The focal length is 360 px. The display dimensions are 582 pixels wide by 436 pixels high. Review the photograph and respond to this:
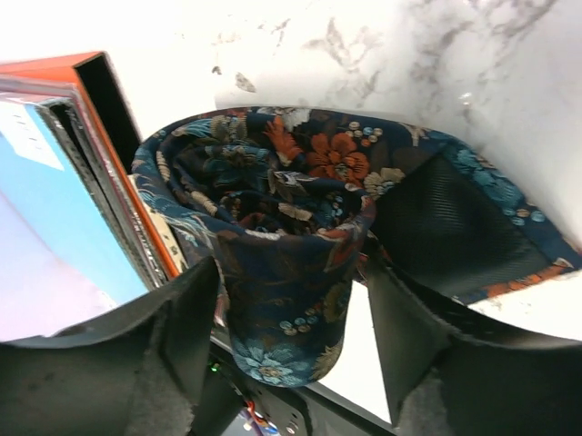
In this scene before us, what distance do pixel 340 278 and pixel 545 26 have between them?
0.276 feet

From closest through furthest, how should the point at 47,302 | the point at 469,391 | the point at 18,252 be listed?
the point at 469,391 → the point at 18,252 → the point at 47,302

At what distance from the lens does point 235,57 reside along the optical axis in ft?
0.479

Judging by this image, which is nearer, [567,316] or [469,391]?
[469,391]

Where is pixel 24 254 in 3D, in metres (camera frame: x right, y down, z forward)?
(-0.363, 0.047, 0.471)

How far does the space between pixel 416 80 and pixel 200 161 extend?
85 millimetres

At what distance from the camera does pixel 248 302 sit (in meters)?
0.117

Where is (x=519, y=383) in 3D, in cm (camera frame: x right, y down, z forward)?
(3.3, 2.4, 5.2)

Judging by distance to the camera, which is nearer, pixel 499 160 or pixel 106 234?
pixel 499 160

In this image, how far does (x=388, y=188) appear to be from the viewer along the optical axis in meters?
0.124

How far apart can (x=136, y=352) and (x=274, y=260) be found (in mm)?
41

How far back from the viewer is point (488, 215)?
0.108 m

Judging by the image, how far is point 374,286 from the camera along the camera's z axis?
13.6 cm

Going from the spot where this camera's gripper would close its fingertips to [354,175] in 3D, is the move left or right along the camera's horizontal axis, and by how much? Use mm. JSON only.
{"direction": "right", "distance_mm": 23}

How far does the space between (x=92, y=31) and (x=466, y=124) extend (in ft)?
0.670

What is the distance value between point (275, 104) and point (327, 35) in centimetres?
3.7

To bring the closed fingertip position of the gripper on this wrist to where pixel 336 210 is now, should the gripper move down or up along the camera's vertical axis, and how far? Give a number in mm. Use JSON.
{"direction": "up", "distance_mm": 22}

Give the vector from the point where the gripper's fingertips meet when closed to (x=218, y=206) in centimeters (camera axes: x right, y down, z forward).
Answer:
(-2.5, -2.3, -2.7)

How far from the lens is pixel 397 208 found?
0.126m

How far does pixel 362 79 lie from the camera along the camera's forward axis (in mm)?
118

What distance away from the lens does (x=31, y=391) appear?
0.159 feet

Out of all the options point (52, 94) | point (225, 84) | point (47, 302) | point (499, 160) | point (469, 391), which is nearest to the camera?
point (469, 391)

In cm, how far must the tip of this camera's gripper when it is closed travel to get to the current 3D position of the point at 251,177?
4.1

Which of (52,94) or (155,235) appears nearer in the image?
(52,94)

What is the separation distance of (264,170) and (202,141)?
2.8 cm

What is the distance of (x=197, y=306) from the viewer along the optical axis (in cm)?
11.6

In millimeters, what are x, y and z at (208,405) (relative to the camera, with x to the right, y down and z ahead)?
(-79, 168, 319)
